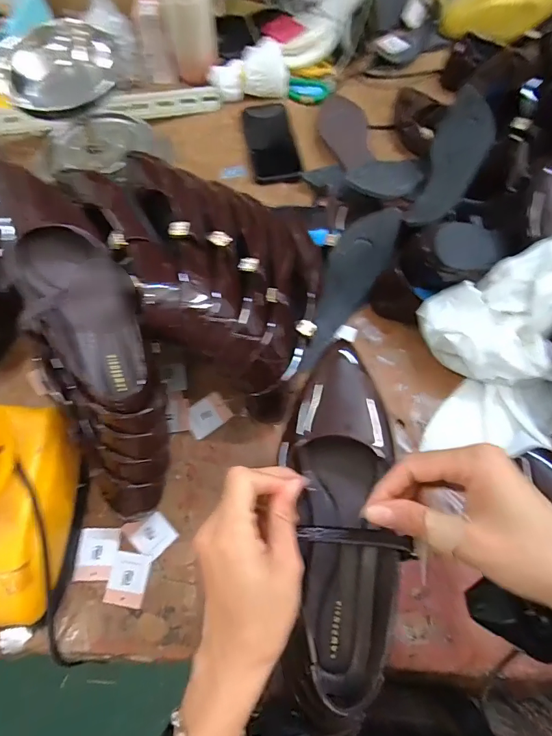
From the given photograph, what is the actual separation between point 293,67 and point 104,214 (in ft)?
1.776

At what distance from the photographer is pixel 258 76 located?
0.668m

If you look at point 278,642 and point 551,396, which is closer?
point 278,642

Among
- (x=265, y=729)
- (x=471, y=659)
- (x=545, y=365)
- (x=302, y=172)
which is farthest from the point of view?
(x=302, y=172)

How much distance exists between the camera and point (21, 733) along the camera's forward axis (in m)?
1.043

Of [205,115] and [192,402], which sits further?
[205,115]

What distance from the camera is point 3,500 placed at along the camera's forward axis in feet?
1.213

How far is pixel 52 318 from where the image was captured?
0.361 metres

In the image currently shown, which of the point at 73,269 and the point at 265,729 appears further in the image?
the point at 73,269

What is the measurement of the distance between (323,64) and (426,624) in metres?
0.874

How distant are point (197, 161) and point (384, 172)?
0.288m

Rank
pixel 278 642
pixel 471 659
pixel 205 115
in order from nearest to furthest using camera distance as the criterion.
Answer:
1. pixel 278 642
2. pixel 471 659
3. pixel 205 115

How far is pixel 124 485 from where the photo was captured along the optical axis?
392mm

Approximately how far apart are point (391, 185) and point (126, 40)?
50.3 centimetres

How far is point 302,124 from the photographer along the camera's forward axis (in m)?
0.673

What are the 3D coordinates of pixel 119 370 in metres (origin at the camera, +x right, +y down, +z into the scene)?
(-0.144, 0.003, 0.376)

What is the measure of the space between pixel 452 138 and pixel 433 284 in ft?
0.764

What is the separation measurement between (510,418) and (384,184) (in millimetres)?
366

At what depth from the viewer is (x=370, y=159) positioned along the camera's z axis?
644mm

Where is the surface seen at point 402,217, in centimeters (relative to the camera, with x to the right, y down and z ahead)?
(16.5, -19.6, 53.0)

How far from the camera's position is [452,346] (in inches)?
17.89

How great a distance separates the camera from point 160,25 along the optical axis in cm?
65.9

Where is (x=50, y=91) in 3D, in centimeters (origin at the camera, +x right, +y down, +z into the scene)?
(-24.6, -30.2, 44.4)
